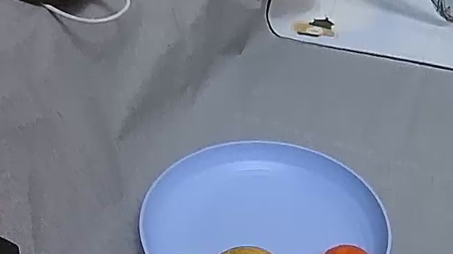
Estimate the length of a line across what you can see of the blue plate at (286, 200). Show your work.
Real span ≈ 19.9 cm
Edge pixels: (142, 205), (388, 219)
Apparent span = sqrt((388 - 142)^2 + (219 - 205)^2) = 246 px
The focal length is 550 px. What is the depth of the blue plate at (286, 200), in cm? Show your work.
Depth = focal length * real span / apparent span = 550 * 19.9 / 246 = 44.5 cm
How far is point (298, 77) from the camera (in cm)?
64.9
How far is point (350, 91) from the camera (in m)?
0.631
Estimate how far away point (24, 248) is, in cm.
35.3
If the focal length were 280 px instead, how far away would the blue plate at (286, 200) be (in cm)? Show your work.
Depth = focal length * real span / apparent span = 280 * 19.9 / 246 = 22.7 cm
